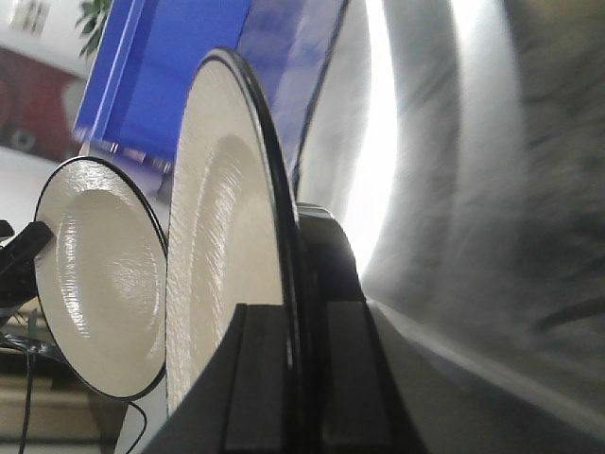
The distance from the camera to the spot at pixel (x=151, y=339) is 37.5 cm.
The real-world distance between the spot at pixel (x=155, y=371) and the spot at pixel (x=271, y=391) is approximately 29.6 cm.
Judging by eye, the spot at pixel (x=155, y=371) is 35.0 cm from the camera.
Measured from the camera, the spot at pixel (x=527, y=156) is 26.5 cm away.
